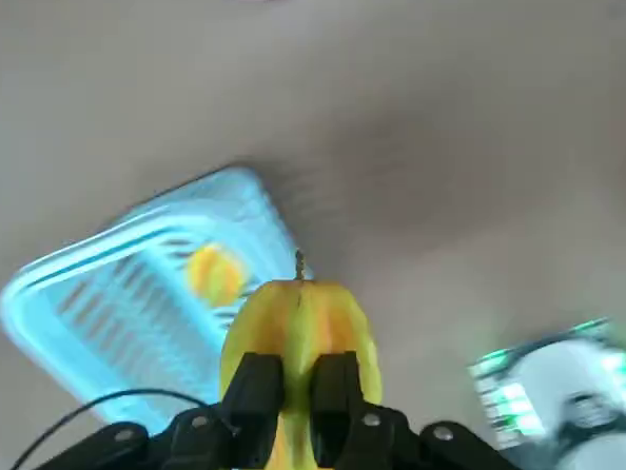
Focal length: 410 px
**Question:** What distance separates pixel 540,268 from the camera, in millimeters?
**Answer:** 529 millimeters

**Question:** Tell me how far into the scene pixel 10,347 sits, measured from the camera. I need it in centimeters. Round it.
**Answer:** 62 centimeters

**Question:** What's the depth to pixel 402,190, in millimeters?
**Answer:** 474 millimeters

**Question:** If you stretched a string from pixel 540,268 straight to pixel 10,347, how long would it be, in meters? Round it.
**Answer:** 0.77 meters

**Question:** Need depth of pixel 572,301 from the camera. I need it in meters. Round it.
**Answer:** 0.56 meters

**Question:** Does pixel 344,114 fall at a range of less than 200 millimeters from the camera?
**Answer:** Nope

